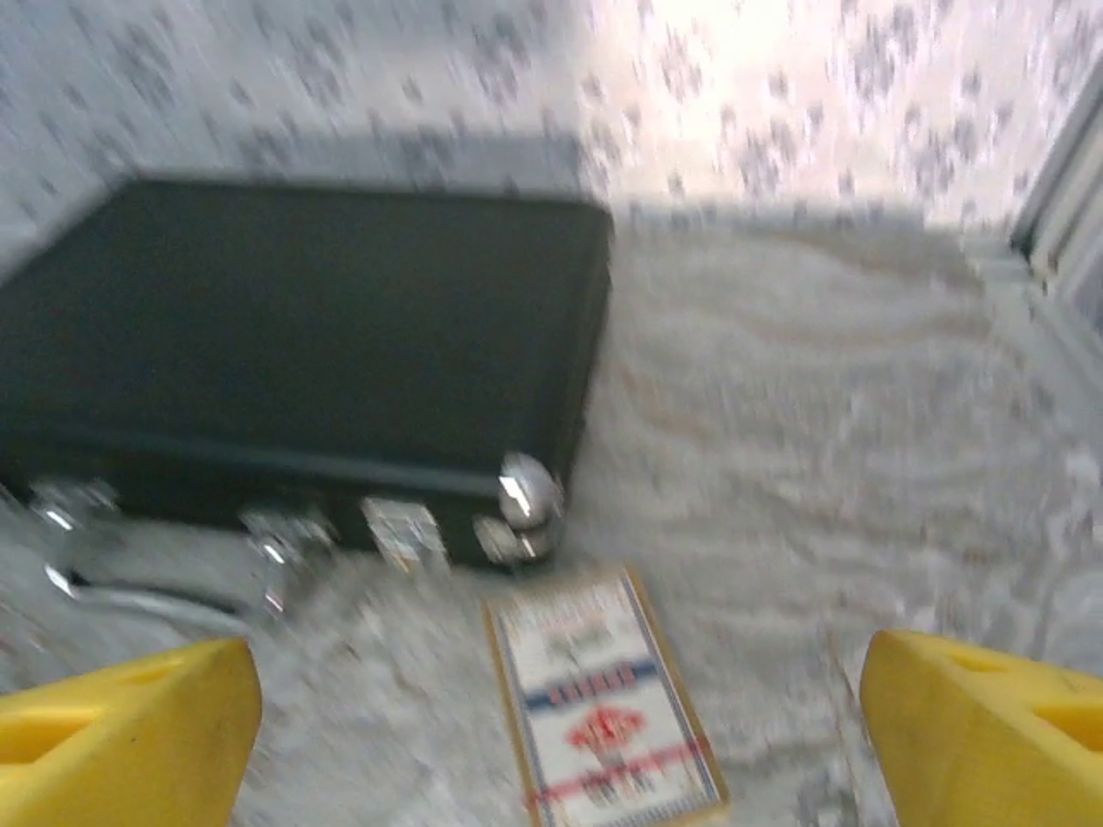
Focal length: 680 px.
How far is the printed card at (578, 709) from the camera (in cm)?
22.3
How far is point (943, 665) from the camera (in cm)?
7.7
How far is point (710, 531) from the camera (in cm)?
28.5
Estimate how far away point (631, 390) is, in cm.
34.7
